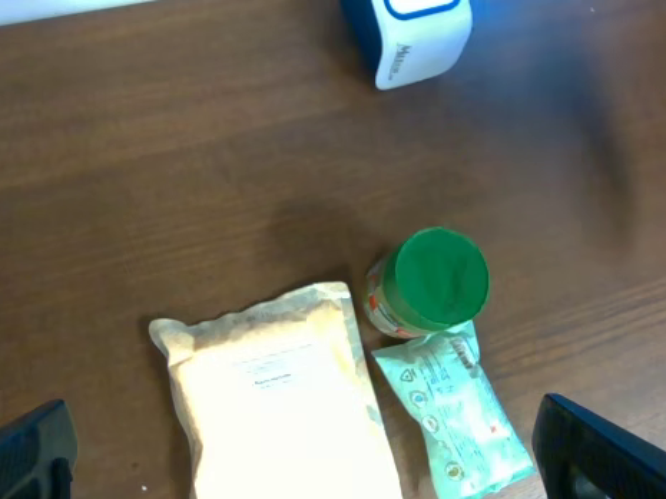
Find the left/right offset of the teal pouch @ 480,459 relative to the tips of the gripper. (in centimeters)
right by 12.1 cm
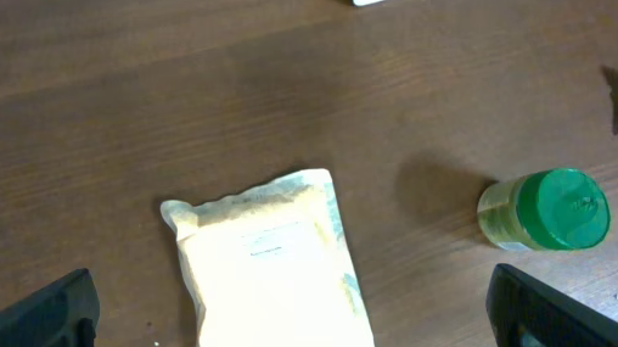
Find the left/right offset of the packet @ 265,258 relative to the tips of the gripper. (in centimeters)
left by 2.4 cm
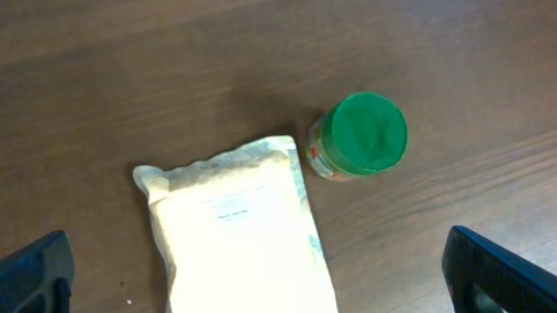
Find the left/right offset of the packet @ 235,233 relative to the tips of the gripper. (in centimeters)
left by 2.2 cm
